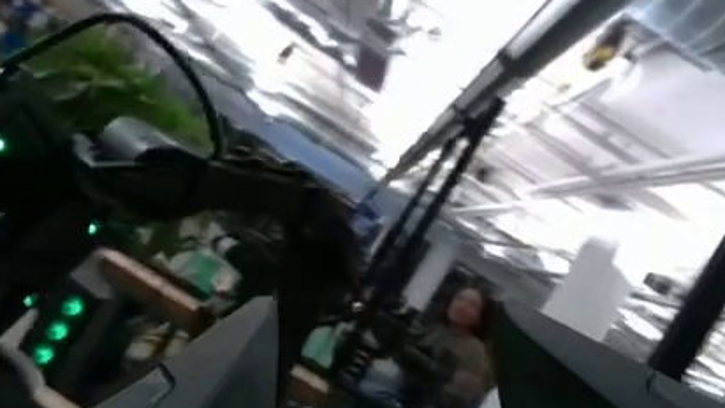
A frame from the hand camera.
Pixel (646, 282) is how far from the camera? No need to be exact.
about 4.44 m
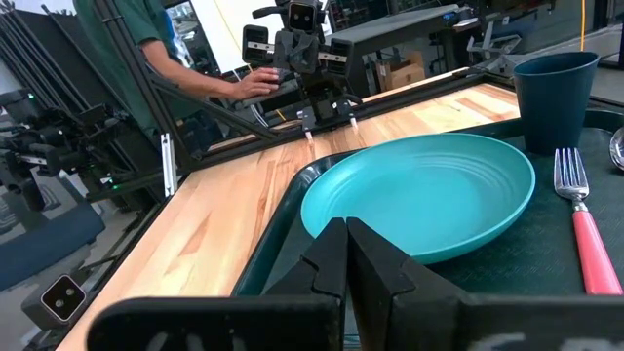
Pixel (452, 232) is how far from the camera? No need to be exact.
about 0.32 m
